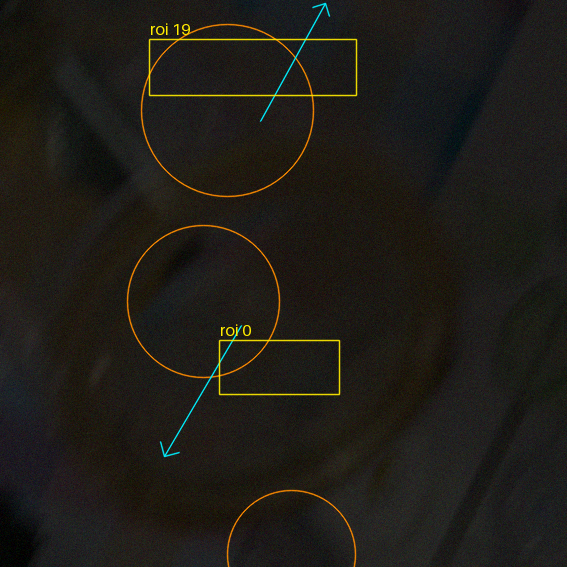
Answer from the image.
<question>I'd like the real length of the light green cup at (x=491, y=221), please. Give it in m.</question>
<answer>0.103 m.</answer>
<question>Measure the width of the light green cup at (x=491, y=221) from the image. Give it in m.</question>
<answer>0.068 m.</answer>
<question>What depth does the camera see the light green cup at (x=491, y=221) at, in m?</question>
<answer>0.658 m.</answer>
